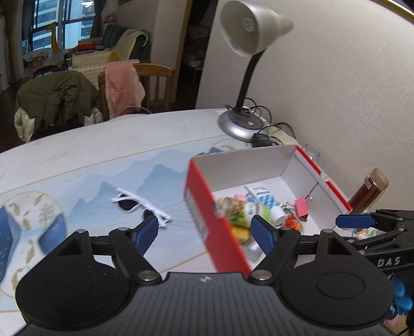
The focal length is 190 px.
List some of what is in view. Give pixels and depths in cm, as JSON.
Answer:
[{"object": "desk lamp", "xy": [240, 124], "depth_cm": 61.9}]

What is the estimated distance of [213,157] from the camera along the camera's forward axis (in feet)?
1.163

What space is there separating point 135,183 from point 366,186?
1.779 ft

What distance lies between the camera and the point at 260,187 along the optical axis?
458 mm

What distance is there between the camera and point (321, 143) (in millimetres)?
635

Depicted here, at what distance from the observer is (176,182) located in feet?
1.424

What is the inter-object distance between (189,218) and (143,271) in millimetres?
319

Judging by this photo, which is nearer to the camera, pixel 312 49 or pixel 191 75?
pixel 312 49

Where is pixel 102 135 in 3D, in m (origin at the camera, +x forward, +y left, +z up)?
(0.500, 0.298, 0.108)

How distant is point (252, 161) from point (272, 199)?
0.318 ft

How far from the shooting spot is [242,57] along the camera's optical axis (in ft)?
2.710

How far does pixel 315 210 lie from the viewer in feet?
1.354

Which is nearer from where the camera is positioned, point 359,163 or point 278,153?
point 278,153

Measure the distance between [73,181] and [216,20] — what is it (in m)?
1.092

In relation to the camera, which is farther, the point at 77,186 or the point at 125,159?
the point at 125,159

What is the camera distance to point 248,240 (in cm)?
33.2

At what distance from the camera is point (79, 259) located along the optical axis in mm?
60

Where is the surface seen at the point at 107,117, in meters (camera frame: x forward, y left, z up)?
(1.054, 0.599, 0.339)
